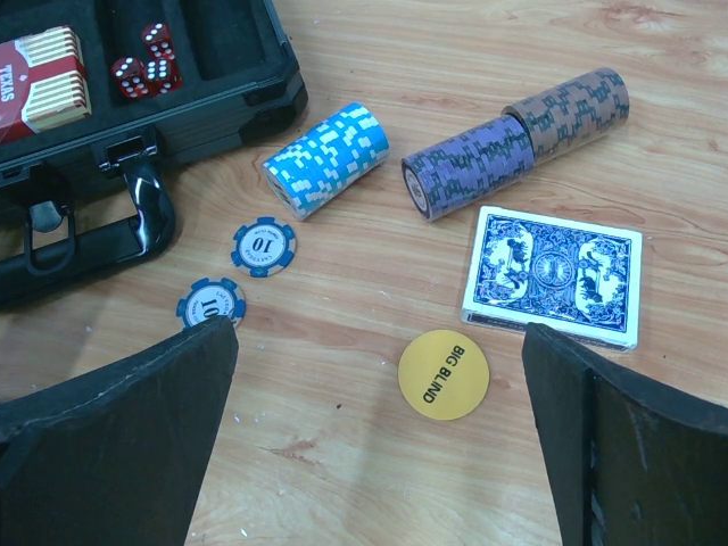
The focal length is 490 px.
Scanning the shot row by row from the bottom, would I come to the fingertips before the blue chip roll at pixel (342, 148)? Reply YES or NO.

YES.

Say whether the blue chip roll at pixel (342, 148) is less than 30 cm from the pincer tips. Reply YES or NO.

YES.

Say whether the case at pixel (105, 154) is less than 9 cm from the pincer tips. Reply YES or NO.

NO.

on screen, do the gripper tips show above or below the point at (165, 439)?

Above.

